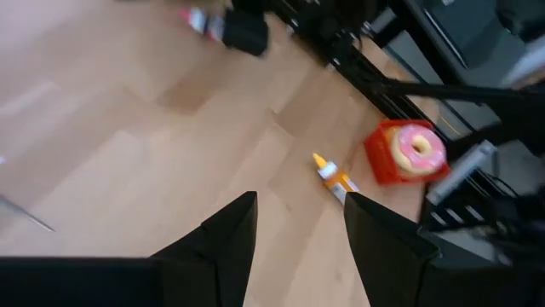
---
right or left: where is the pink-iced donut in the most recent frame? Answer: Right
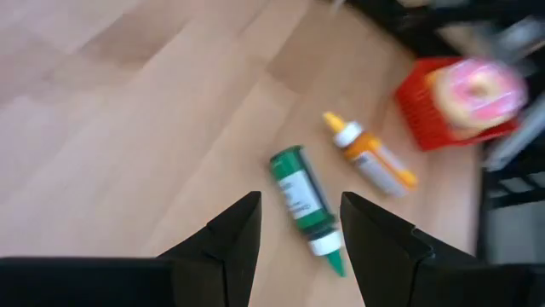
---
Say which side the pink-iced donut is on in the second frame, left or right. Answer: Right
